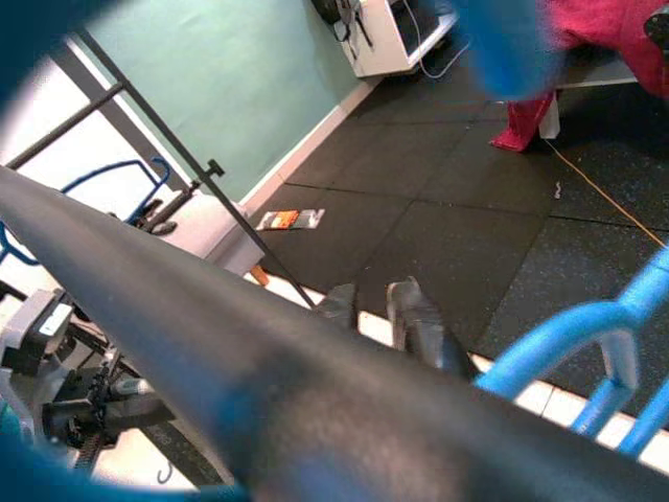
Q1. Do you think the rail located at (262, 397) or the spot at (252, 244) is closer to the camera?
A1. Pretty sure it's the rail located at (262, 397).

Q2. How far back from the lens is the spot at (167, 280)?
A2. It's about 8.1cm away.

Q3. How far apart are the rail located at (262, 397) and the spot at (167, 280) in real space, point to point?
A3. My estimate is 3.2cm.

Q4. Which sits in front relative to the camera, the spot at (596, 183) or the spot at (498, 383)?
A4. The spot at (498, 383) is nearer the lens.

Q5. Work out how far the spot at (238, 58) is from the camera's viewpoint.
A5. Roughly 169.9cm from the viewpoint.

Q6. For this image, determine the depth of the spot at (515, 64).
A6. Roughly 14.3cm from the viewpoint.

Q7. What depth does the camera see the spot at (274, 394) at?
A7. Approximately 6.3cm.

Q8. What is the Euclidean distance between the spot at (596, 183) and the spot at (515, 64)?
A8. Close to 115.0cm.

